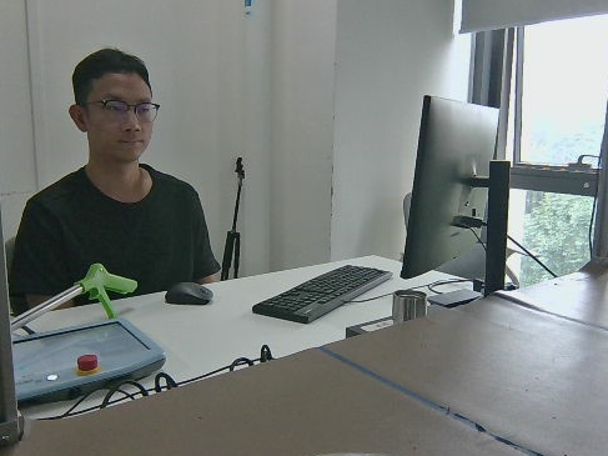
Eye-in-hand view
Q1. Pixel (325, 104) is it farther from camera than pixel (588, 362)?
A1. Yes.

